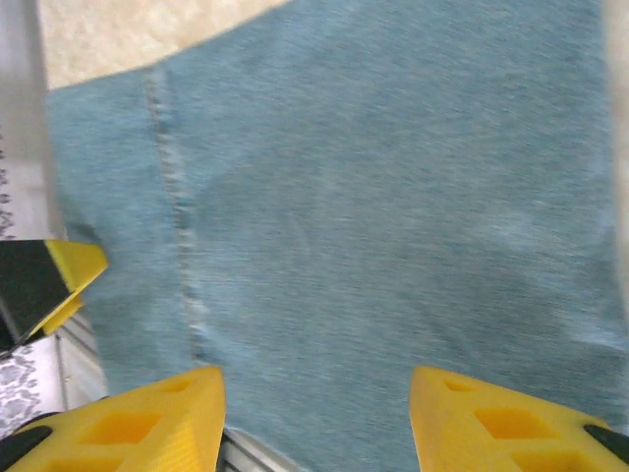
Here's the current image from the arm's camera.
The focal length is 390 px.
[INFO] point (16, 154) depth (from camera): 52.6 centimeters
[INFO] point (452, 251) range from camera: 15.8 centimeters
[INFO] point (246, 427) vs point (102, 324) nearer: point (246, 427)
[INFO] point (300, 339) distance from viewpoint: 20.7 centimeters
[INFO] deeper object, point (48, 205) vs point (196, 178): point (48, 205)
